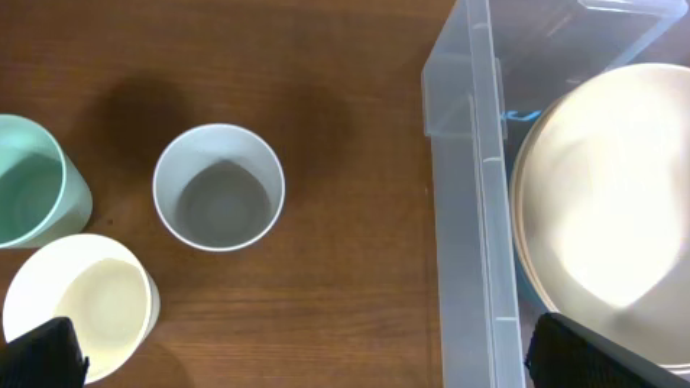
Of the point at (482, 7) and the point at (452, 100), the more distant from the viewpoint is the point at (452, 100).
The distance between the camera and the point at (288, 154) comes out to 0.373 metres.
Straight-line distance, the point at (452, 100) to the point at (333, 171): 0.109 metres.
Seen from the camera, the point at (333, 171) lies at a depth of 0.376 metres.
